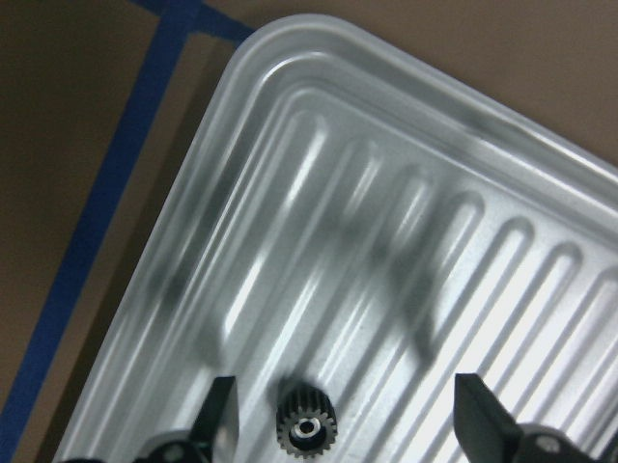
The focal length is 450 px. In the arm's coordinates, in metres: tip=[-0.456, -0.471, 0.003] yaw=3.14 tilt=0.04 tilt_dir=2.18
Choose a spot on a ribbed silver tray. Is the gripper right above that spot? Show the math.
Ribbed silver tray: pixel (291, 58)
Spot straight below the gripper: (344, 392)
Gap right in the picture ≈ -0.015 m
Gap up in the picture ≈ 0.115 m
Picture right, in the arm's axes = (cos(yaw), sin(yaw)) = (cos(3.14), sin(3.14)) = (-1.000, 0.002)
Picture up, in the arm's axes = (-sin(yaw), cos(yaw)) = (-0.002, -1.000)
Move = gap right × picture right + gap up × picture up = -0.015 × (-1.000, 0.002) + 0.115 × (-0.002, -1.000) = (0.015, -0.115) m
New position = tip + move = (-0.456, -0.471) + (0.015, -0.115) = (-0.441, -0.586) m
Distance to move = √(0.015² + (-0.115)²) = 0.116 m
Lined up (within 0.02 m)? 0.116 ≥ 0.02, so no
